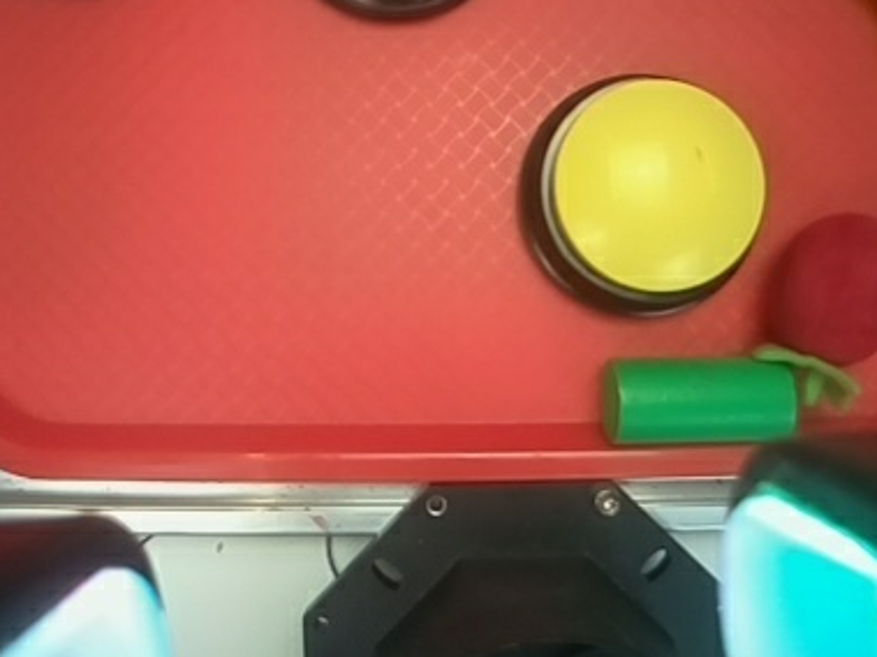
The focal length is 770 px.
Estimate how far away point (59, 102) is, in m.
0.280
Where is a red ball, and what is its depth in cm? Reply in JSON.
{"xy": [845, 285], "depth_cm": 25.4}
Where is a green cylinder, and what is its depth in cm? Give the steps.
Location: (702, 396)
Opposite edges: (602, 401), (794, 401)
Apparent size = 794 - 602 = 192 px
True size ≈ 6.4 cm
Distance from the camera = focal length × true size / apparent size = 770 × 6.4 / 192 = 25.7 cm
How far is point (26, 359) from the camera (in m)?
0.274
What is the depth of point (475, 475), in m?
0.261
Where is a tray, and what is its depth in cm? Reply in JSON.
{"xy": [214, 299], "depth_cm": 27.8}
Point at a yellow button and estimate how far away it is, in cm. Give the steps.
Location: (653, 176)
Opposite edges: (557, 136), (753, 235)
Apparent size = √((753 - 557)² + (235 - 136)²) = 220 px
True size ≈ 7.2 cm
Distance from the camera = focal length × true size / apparent size = 770 × 7.2 / 220 = 25.2 cm
